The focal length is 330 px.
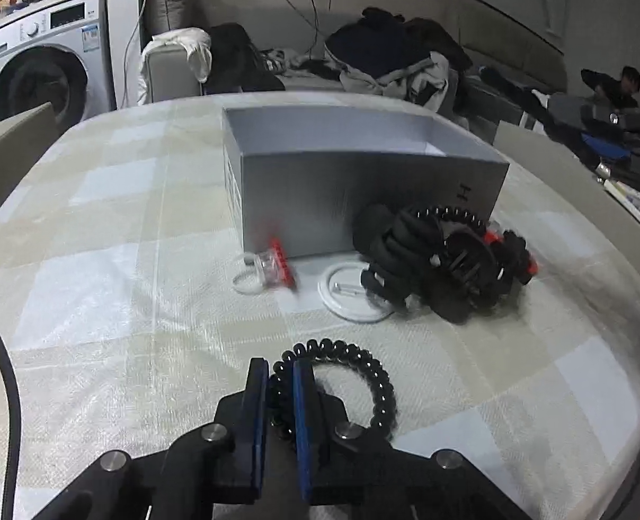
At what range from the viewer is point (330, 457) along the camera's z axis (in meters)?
0.07

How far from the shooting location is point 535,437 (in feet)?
0.37

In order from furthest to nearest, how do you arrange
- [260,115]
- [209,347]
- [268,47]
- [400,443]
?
[268,47] > [260,115] > [209,347] > [400,443]

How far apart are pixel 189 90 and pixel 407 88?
2.889 ft

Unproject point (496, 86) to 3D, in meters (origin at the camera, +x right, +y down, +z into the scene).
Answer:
(0.108, -0.105, 0.155)

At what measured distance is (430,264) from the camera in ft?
0.48

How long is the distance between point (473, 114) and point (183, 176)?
211.1 centimetres

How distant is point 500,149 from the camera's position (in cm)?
48.5

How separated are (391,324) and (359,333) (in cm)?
1.8

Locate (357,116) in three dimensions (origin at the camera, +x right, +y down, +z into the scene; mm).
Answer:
(32, -114, 242)

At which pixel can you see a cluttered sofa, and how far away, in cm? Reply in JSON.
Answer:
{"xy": [332, 64], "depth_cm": 123.7}

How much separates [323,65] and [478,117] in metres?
1.15

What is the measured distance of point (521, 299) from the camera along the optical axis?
0.19 meters

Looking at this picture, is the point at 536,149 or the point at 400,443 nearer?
the point at 400,443

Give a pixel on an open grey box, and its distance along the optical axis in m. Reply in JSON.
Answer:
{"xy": [364, 176], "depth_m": 0.165}

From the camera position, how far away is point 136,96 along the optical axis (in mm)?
1058

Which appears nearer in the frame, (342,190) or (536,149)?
(342,190)

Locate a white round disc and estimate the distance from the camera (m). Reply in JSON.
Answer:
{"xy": [351, 298], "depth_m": 0.164}

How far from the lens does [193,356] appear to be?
0.416 feet

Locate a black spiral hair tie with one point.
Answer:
[369,372]

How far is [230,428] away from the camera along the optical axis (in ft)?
0.25
